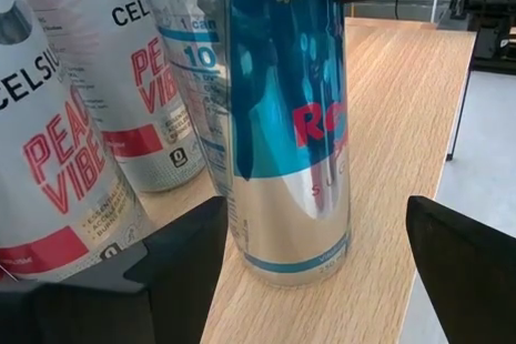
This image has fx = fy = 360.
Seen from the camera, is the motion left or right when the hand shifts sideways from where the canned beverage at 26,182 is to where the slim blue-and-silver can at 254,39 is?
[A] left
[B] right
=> B
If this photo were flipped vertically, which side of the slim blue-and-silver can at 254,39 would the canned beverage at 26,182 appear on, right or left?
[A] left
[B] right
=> A
